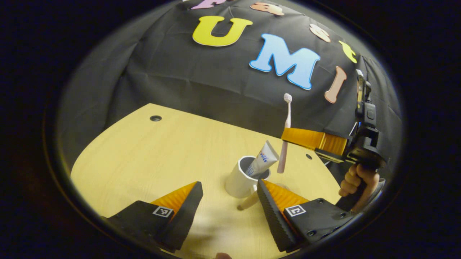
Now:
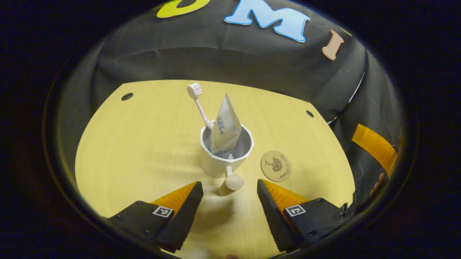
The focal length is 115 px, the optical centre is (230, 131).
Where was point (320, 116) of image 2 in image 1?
[318, 158]
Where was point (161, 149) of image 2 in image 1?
[191, 172]
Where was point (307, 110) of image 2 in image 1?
[306, 154]
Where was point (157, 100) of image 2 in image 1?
[186, 131]
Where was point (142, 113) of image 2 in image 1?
[172, 139]
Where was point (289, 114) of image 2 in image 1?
[291, 156]
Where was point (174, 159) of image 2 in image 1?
[203, 182]
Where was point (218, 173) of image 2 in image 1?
[241, 194]
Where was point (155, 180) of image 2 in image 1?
hidden
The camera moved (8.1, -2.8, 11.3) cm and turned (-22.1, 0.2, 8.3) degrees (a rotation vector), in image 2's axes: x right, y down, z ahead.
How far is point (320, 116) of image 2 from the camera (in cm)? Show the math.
Same point in image 1: (318, 158)
Lens distortion: too large to triangulate
Depth by eye ≈ 67.4 cm
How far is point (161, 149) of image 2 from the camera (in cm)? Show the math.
Same point in image 1: (191, 172)
Lens distortion: too large to triangulate
Depth by eye ≈ 29.6 cm
